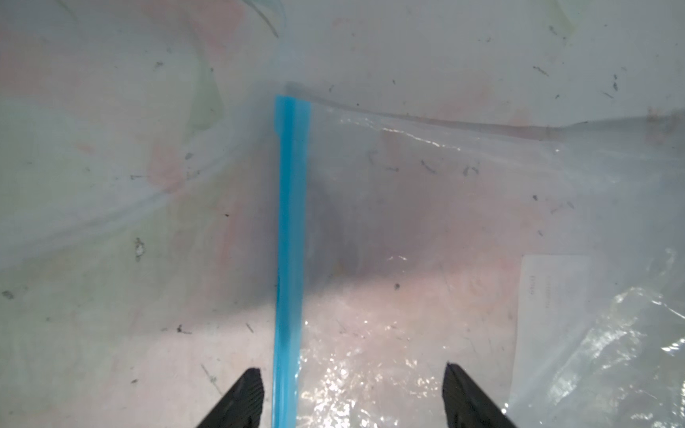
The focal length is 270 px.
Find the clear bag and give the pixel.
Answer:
(476, 193)

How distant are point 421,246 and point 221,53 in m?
0.12

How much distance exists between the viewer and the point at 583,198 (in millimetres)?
159

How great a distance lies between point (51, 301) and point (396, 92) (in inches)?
6.66

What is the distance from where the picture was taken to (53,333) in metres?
0.11

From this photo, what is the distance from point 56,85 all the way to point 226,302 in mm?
101

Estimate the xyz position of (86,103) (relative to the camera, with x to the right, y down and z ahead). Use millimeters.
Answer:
(-99, -40, 109)

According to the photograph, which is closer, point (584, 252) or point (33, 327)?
point (33, 327)

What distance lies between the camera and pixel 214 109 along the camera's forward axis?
0.386 feet

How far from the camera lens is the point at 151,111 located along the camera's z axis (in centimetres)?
11.3

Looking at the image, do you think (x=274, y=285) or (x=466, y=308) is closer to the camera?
(x=274, y=285)

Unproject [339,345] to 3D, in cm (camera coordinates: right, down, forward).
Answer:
(-0.1, 6.2, 13.1)

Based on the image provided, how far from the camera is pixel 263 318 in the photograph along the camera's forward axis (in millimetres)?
124

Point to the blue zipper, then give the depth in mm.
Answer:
(290, 226), 125 mm

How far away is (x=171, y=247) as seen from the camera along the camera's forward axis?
0.12m

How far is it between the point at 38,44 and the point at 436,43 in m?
0.16

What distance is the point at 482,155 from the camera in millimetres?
145

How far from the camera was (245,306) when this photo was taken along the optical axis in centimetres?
12.2

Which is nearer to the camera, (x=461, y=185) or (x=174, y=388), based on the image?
(x=174, y=388)
